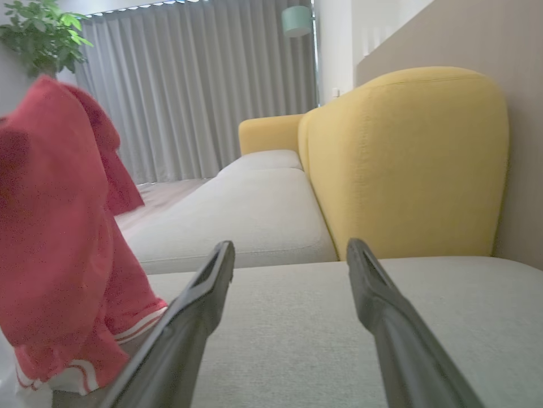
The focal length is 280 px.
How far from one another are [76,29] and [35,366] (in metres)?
3.839

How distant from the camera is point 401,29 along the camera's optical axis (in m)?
1.018

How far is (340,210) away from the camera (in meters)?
0.631

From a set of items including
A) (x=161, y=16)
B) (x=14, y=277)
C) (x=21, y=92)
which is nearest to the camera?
(x=14, y=277)

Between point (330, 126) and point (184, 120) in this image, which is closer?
point (330, 126)

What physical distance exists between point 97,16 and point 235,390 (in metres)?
4.545

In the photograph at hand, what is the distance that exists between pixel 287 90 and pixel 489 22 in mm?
3254

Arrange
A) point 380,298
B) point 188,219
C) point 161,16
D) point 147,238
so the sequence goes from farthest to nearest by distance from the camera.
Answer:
point 161,16
point 188,219
point 147,238
point 380,298

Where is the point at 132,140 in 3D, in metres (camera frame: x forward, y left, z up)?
(3.848, 1.838, 0.827)

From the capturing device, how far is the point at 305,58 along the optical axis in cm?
354.6

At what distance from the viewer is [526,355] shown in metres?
0.229

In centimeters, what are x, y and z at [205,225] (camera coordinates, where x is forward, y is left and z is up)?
(74.9, 17.4, -5.7)

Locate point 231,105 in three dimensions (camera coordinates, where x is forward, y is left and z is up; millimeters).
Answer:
(3706, 511, 1255)

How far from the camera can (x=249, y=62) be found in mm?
3581

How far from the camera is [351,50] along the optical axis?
1.726 metres

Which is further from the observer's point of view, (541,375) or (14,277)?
(541,375)

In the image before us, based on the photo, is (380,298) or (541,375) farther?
(541,375)

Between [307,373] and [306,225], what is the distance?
496 millimetres

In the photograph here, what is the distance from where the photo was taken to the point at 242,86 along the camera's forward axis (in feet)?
11.969

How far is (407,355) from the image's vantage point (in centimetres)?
6.0

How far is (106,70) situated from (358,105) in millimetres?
4084

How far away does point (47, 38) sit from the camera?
280.6cm

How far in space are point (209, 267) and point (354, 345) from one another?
23.0 cm
